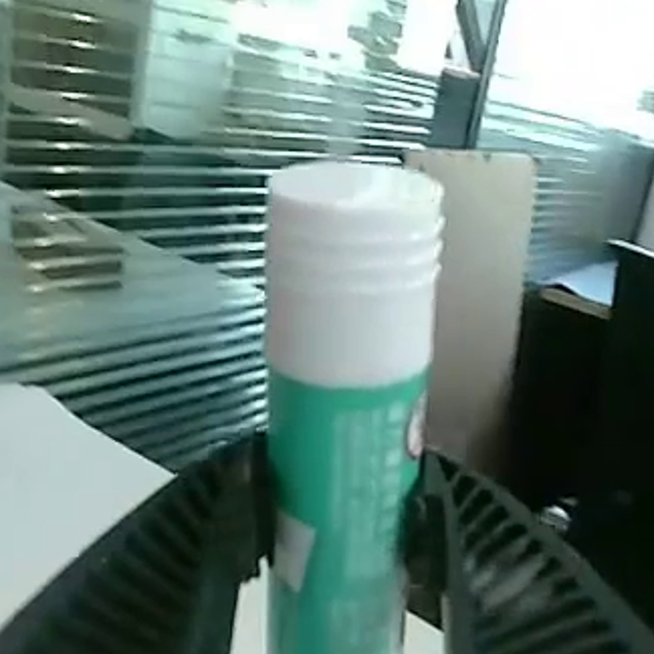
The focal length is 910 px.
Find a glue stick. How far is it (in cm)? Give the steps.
Location: (346, 453)
Edge pixels: (271, 463), (418, 468)
Span in pixels = √((418 - 271)² + (468 - 463)²) = 147 px
Physical span ≈ 2.0 cm
Distance from the camera = focal length · physical span / span in pixels = 910 · 2.0 / 147 = 12.4 cm
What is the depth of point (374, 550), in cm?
12.7
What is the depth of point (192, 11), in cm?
93.8
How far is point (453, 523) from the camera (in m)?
0.11
